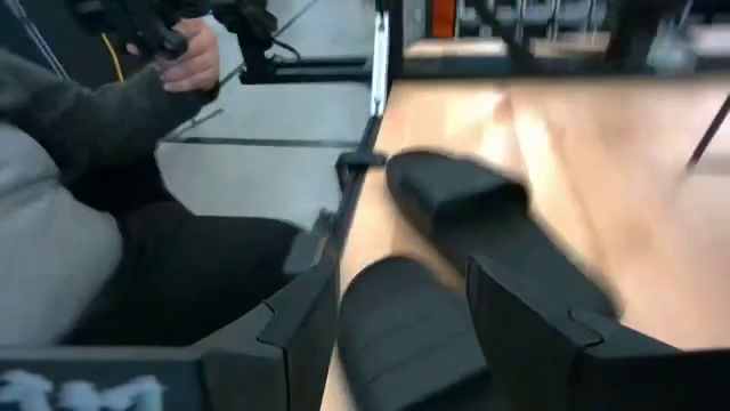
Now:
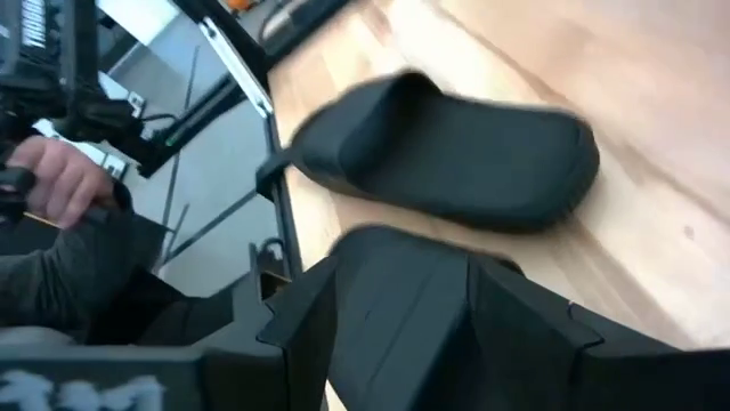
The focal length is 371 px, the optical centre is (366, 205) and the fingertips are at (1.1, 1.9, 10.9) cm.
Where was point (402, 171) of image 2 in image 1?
[469, 242]
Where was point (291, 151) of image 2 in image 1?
[390, 163]
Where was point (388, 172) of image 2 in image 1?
[460, 234]
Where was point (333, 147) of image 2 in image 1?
[437, 194]
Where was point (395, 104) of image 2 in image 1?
[495, 194]
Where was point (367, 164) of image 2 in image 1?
[447, 218]
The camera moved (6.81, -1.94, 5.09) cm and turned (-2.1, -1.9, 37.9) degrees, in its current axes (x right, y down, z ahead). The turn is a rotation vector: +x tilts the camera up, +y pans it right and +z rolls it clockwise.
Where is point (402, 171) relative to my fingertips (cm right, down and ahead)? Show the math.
In image 1: (469, 242)
Lens distortion: small
Without the rotation = (469, 242) rotated by (2.1, 1.9, -37.9) degrees = (478, 154)
Disparity in x = 478 - 402 = 76 px
Pixels from centre = 478 - 366 = 112 px
Depth = (focal length * move right - pixels from centre * move ahead) / disparity = (371 * 6.81 - 112 * 5.09) / 76 = (2526.51 - 570.08) / 76 = 1956.43 / 76 = 25.7 cm
Right of the camera = (x - centre x) * depth / focal length = (402 - 366) * 25.7 / 371 = 2.5 cm
Down from the camera = (y - centre y) * depth / focal length = (171 - 205) * 25.7 / 371 = -2.4 cm
Offset = (right, down, depth) - fingertips = (2.5, -2.4, 25.7) - (1.1, 1.9, 10.9) = (1.4, -4.3, 14.8) cm
Between the fingers? no
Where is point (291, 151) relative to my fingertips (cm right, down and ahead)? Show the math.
In image 1: (390, 163)
Lens distortion: small
Without the rotation = (390, 163) rotated by (2.1, 1.9, -37.9) degrees = (366, 140)
Disparity in x = 366 - 291 = 75 px
Pixels from centre = 366 - 366 = 0 px
Depth = (focal length * move right - pixels from centre * move ahead) / disparity = (371 * 6.81 - 0 * 5.09) / 75 = (2526.51 - 0) / 75 = 2526.51 / 75 = 33.7 cm
Right of the camera = (x - centre x) * depth / focal length = (291 - 366) * 33.7 / 371 = -6.8 cm
Down from the camera = (y - centre y) * depth / focal length = (151 - 205) * 33.7 / 371 = -4.9 cm
Offset = (right, down, depth) - fingertips = (-6.8, -4.9, 33.7) - (1.1, 1.9, 10.9) = (-7.9, -6.8, 22.8) cm
Between the fingers? no
